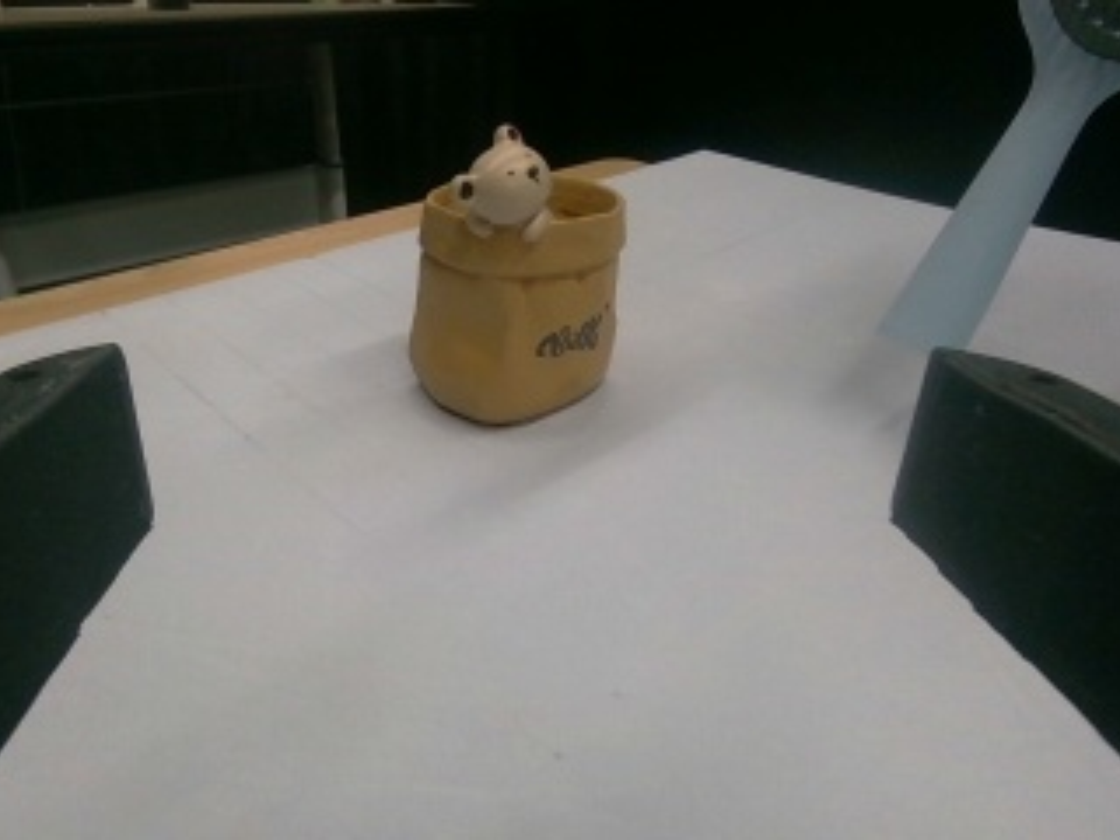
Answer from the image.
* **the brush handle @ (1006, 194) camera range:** 0.265 m
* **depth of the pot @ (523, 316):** 0.268 m
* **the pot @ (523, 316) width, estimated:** 0.072 m
